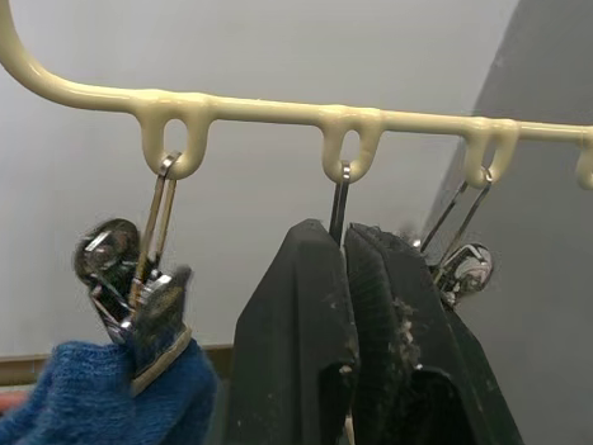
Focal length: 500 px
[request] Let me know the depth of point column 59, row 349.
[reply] 108 mm
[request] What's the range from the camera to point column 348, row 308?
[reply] 69 mm
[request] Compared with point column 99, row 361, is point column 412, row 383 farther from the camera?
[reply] No
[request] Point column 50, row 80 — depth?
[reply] 105 mm
